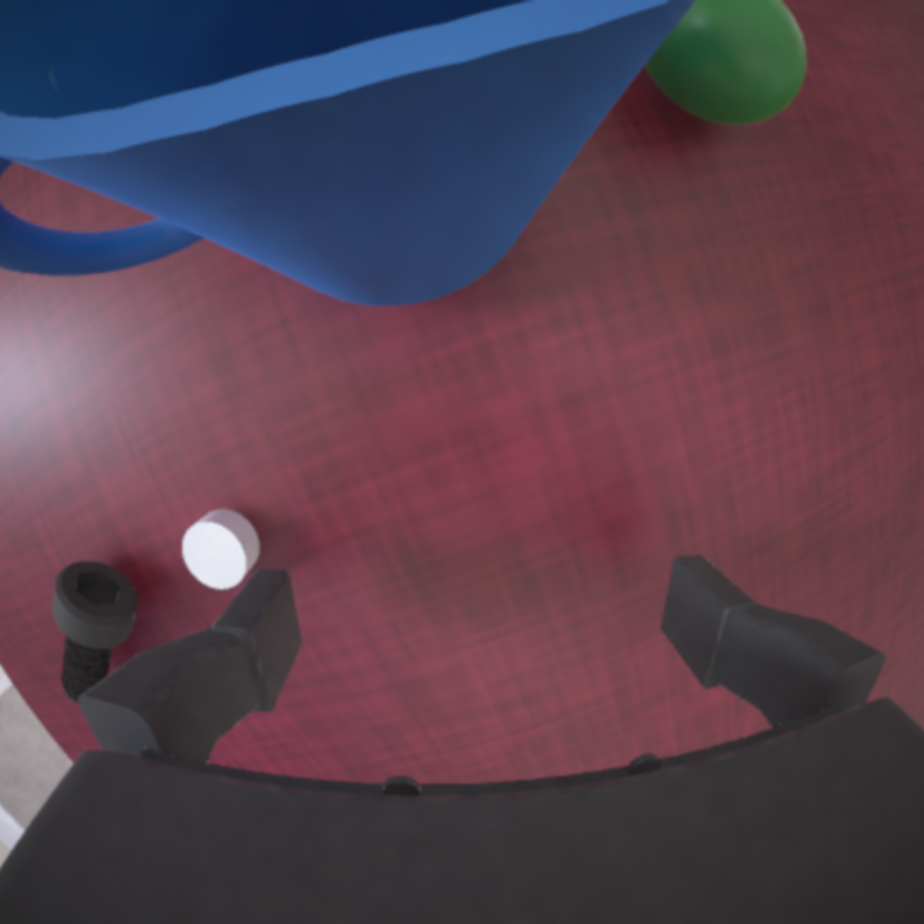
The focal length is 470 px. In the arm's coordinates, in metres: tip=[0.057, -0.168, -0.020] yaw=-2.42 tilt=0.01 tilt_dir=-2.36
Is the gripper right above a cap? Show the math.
Cap: pixel (220, 549)
Where the gripper would land: (480, 570)
Gap right in the picture ≈ -0.076 m
Gap up in the picture ≈ 0.012 m
Picture right, in the arm's axes = (cos(yaw), sin(yaw)) = (cos(-2.42), sin(-2.42)) = (-0.751, -0.661)
Picture up, in the arm's axes = (-sin(yaw), cos(yaw)) = (0.661, -0.751)
Move = gap right × picture right + gap up × picture up = -0.076 × (-0.751, -0.661) + 0.012 × (0.661, -0.751) = (0.065, 0.041) m
Target = tip + move = (0.057, -0.168) + (0.065, 0.041) = (0.122, -0.127) m
Distance to move = √(0.065² + 0.041²) = 0.077 m
Lined up (within 0.02 m)? 0.077 ≥ 0.02, so no
